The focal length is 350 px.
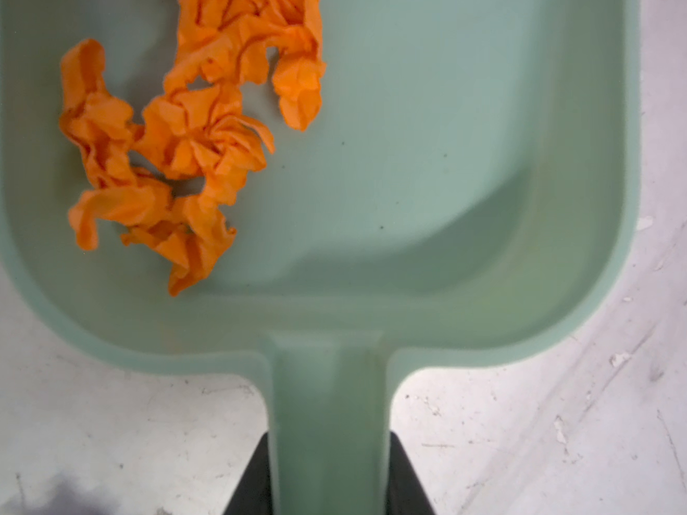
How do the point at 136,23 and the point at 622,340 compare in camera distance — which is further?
the point at 622,340

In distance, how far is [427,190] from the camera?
104 mm

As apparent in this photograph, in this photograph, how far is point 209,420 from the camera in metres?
0.118

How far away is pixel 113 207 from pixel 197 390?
0.062 meters

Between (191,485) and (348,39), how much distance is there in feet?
0.471

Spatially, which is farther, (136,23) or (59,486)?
(59,486)

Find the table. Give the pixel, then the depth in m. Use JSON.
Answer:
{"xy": [651, 434], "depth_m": 0.144}

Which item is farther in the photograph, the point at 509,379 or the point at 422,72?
the point at 509,379

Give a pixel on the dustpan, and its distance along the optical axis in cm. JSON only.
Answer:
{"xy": [408, 135], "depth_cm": 10.2}

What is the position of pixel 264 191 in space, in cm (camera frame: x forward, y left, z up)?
(9.9, 2.3, 1.7)

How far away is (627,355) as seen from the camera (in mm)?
134

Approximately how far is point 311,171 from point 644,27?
109mm

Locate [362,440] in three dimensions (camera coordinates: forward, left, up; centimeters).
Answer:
(7.7, -0.4, -3.7)

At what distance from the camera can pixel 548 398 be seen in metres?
0.134

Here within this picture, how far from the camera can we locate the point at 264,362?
2.87 inches

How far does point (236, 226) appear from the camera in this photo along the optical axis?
0.327 feet

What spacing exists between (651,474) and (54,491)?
0.225 metres

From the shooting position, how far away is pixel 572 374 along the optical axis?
13.3 centimetres

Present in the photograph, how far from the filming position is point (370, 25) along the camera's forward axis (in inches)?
3.80
